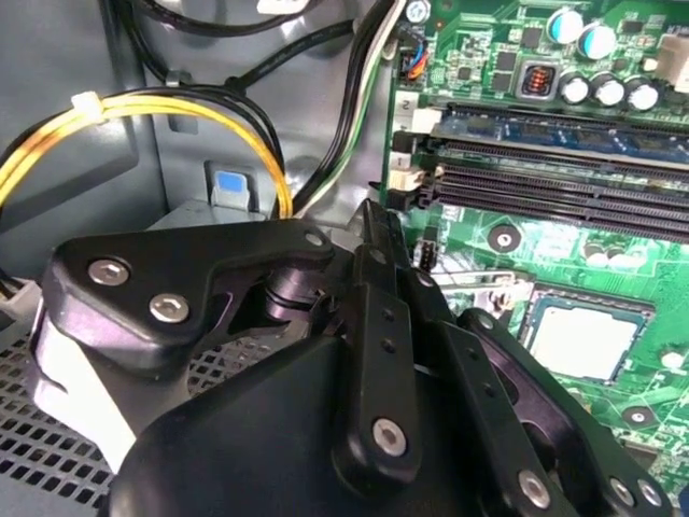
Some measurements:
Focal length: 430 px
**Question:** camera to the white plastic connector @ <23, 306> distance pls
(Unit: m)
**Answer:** 0.134

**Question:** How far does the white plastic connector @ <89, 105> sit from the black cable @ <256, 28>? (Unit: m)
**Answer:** 0.082

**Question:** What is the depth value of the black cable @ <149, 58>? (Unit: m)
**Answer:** 0.173

